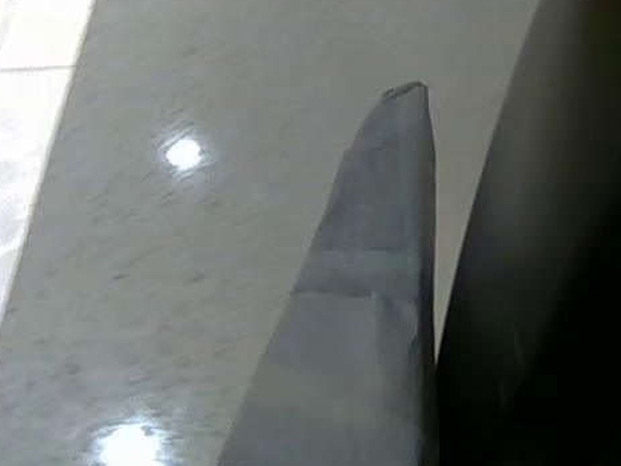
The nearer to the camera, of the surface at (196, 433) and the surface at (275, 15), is the surface at (196, 433).
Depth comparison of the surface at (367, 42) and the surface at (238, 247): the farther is the surface at (367, 42).
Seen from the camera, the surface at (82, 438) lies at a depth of 29 centimetres.
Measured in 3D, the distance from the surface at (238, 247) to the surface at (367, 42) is 11 centimetres.
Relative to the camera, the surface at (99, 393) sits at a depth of 29 centimetres.
